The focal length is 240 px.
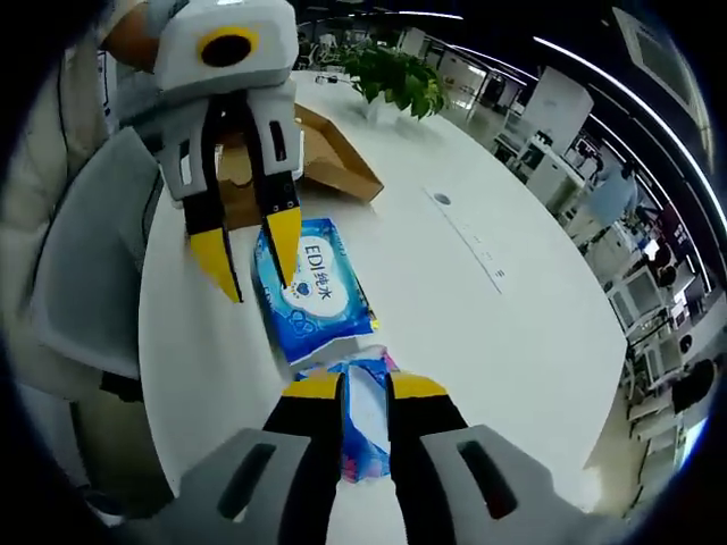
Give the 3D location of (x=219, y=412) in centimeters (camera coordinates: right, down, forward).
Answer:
(-15.5, 15.5, 18.8)

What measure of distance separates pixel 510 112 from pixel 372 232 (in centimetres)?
340.8

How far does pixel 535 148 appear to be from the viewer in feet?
7.521

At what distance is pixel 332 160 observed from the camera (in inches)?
17.22

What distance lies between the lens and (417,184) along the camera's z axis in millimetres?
522

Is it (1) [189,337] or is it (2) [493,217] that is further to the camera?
(2) [493,217]

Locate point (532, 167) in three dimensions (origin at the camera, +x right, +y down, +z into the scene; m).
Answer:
(2.297, -1.385, 2.478)

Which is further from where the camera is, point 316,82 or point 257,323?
point 316,82

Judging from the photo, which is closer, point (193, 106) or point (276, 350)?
point (193, 106)

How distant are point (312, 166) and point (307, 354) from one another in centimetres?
23.3

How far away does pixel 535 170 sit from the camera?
2.258 metres

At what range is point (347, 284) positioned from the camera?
0.278 metres

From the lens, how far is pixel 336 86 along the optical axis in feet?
3.326

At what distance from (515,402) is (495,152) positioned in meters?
3.776

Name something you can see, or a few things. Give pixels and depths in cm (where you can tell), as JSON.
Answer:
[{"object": "potted plant", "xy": [391, 74], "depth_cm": 54.8}, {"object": "brown cardboard shoe box", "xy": [328, 158]}, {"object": "blue wet-wipe pack", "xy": [314, 284], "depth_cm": 26.6}, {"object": "white table", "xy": [489, 319], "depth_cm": 34.3}]

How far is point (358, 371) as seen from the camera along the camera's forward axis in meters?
0.207

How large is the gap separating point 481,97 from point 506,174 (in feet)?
19.148

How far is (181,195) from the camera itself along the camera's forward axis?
0.098 m
